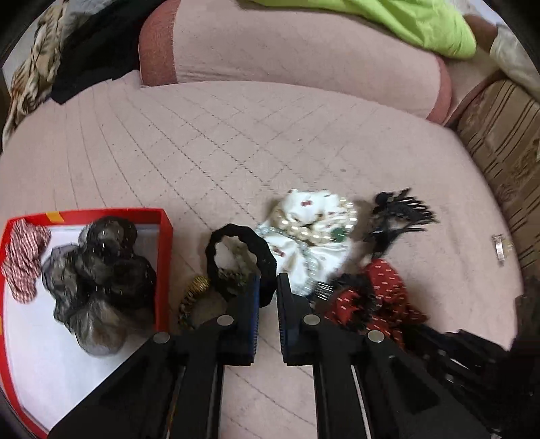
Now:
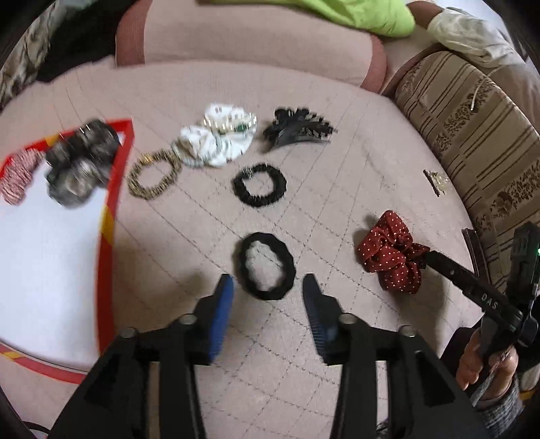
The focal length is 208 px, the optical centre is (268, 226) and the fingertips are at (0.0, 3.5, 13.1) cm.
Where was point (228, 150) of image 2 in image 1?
[320, 271]
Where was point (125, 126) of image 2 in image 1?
[158, 218]
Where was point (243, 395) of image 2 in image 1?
out of view
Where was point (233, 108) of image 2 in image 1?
[325, 198]
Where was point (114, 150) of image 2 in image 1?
[149, 284]
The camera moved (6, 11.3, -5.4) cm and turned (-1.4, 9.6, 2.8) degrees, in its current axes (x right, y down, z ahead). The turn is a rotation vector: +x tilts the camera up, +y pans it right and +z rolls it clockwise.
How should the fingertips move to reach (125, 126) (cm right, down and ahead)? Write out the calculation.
In image 1: (158, 218)
Lens distortion: too large to triangulate
Estimated depth ≈ 18.2 cm
Right of the camera ≈ -17.0 cm
Down from the camera ≈ -11.8 cm
From the fingertips = (right, down, depth) - fingertips = (-17.0, -11.8, 18.2) - (0.0, 3.5, 13.1) = (-17.0, -15.3, 5.1) cm
Between the fingers? no
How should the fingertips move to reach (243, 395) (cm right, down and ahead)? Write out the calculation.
In image 1: out of view, so can't triangulate
Estimated depth ≈ 12.0 cm
Right of the camera ≈ -2.0 cm
Down from the camera ≈ 13.1 cm
From the fingertips = (right, down, depth) - fingertips = (-2.0, 13.1, 12.0) - (0.0, 3.5, 13.1) = (-2.0, 9.6, -1.1) cm
Between the fingers? no
